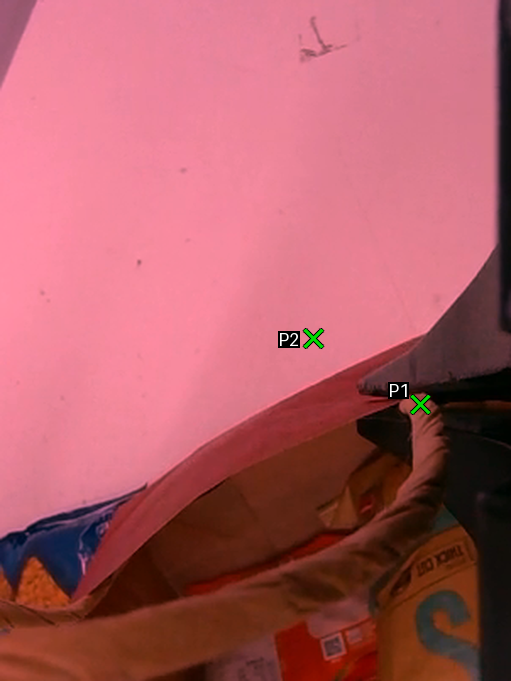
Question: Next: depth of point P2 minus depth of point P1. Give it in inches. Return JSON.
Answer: {"answer_in": 13.6}

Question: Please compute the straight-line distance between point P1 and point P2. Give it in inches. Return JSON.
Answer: {"answer_in": 13.6}

